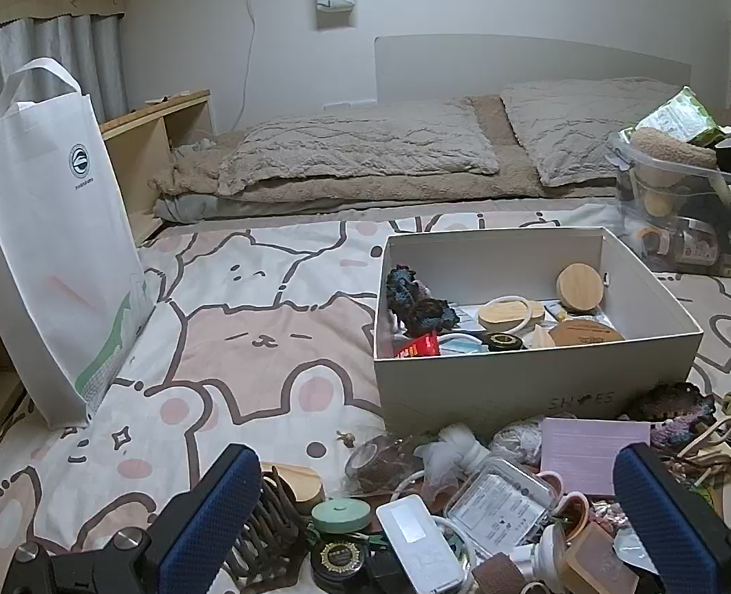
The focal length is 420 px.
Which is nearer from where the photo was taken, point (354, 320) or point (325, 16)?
point (354, 320)

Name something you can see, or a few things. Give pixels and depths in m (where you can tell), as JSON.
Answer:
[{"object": "white tote bag", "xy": [34, 240]}, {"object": "white shoe box", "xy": [533, 384], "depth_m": 0.330}, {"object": "purple card box", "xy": [588, 451], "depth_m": 0.292}, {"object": "clear plastic bin", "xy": [705, 213]}]

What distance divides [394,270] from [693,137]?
0.538 metres

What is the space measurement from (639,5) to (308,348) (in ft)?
5.037

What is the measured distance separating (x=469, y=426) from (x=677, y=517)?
0.306 meters

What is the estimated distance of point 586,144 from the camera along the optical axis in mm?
905

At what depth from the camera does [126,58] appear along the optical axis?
1.156 metres

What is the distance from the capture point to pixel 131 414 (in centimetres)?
44.8

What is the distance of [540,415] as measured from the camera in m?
0.339

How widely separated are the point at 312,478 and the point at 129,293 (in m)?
0.399

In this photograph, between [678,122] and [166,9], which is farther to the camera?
[166,9]

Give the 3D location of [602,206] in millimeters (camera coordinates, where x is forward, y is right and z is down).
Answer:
(801, 507, -206)

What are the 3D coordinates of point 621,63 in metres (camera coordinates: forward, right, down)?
(1.101, 0.836, -0.838)

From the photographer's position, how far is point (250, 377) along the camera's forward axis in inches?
20.00

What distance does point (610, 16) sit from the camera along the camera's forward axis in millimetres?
1021

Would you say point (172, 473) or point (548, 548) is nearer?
point (548, 548)

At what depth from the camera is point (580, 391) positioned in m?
0.331

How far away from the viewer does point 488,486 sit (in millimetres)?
302
